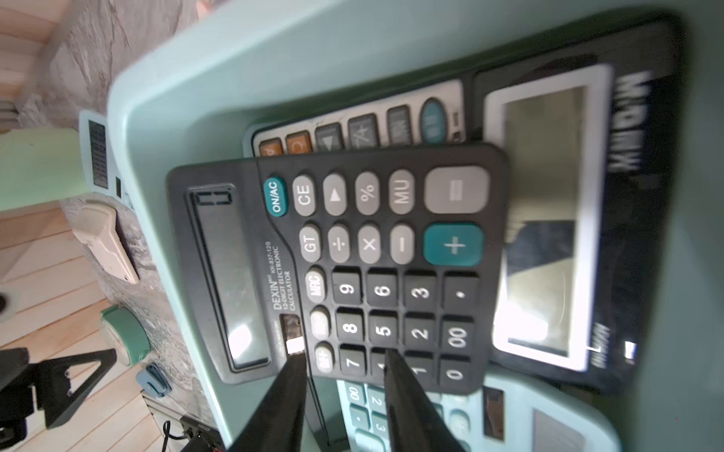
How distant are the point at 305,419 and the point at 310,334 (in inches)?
4.30

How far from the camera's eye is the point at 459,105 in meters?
0.10

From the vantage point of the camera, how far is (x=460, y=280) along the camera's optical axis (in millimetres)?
108

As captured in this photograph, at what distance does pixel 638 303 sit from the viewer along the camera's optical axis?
0.10m

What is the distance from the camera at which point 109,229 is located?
1.459 ft

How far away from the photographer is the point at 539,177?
97 mm

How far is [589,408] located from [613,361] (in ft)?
0.08

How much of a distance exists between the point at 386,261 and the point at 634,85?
0.10 meters

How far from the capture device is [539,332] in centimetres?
11.4

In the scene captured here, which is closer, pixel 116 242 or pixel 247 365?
pixel 247 365

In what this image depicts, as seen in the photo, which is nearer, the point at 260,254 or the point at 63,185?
the point at 260,254

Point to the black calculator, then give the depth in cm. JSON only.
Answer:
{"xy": [372, 266], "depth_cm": 11.8}

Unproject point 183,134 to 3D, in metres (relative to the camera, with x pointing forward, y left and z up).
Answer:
(0.122, 0.079, 0.040)

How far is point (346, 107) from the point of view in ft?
0.39

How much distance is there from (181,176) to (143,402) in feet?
3.05

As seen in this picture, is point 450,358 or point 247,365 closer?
point 450,358

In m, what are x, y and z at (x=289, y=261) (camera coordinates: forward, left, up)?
(0.127, 0.029, -0.018)

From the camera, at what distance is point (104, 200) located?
0.47 m
